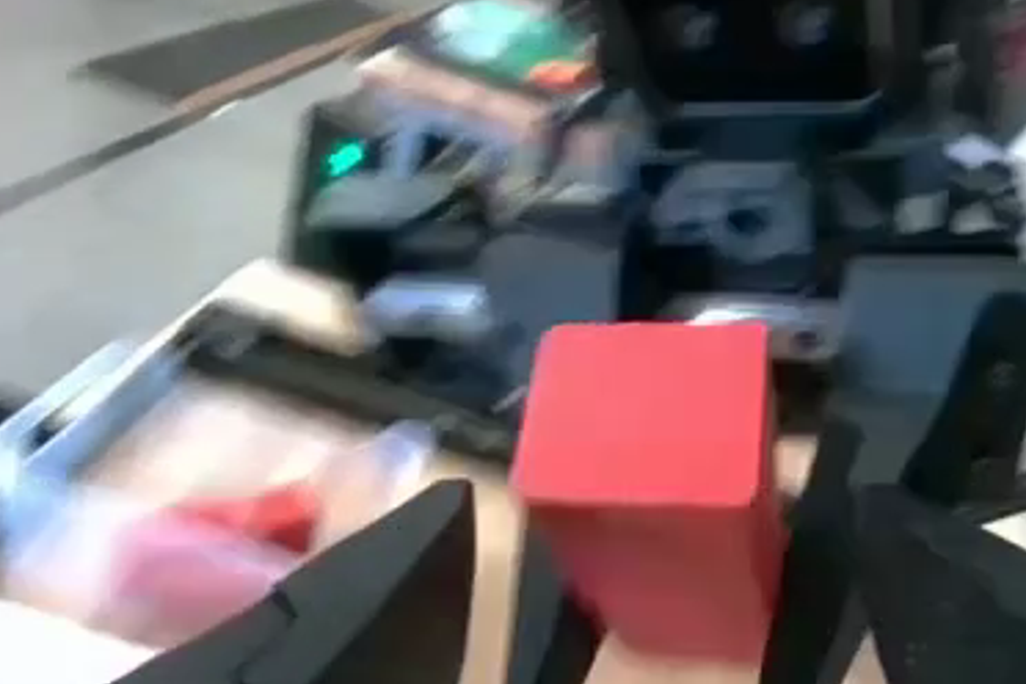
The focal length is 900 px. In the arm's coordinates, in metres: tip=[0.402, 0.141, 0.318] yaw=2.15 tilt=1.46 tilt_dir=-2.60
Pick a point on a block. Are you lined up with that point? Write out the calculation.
Block: at (649, 459)
Where the gripper would land if lowered vertically: below the image
Gap right in the image ≈ -0.006 m
Gap up in the image ≈ 0.004 m
Image right, in the arm's axes = (cos(yaw), sin(yaw)) = (cos(2.15), sin(2.15)) = (-0.547, 0.837)
Image up, in the arm's axes = (-sin(yaw), cos(yaw)) = (-0.837, -0.547)
Move = gap right · image right + gap up · image up = -0.006 · (-0.547, 0.837) + 0.004 · (-0.837, -0.547) = (0.000, -0.007) m
Target = tip + move = (0.402, 0.141) + (0.000, -0.007) = (0.402, 0.134) m
Length of the move = √(0.000² + (-0.007)²) = 0.007 m
Lined up (within 0.02 m)? 0.007 < 0.02, so yes
